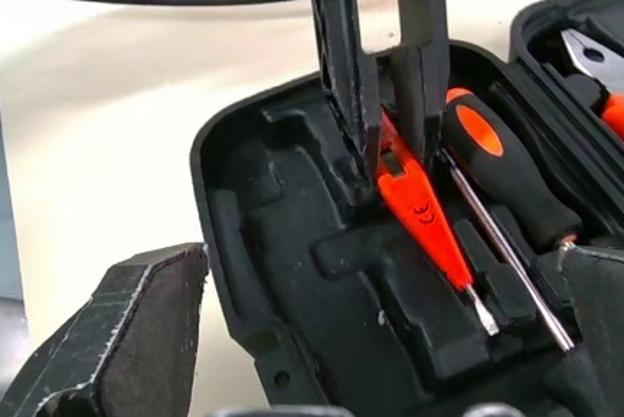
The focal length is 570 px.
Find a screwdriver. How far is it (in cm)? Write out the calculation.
Position in the image: (487, 147)
Edges: (483, 189), (527, 152)
Size in the image = √((527 − 483)² + (189 − 152)²) = 57 px
Real size ≈ 2.2 cm
Distance = focal length × real size ÷ size in the image = 570 × 2.2 ÷ 57 = 22.0 cm
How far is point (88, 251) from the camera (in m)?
0.265
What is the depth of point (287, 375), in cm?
18.1
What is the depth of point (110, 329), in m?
0.067
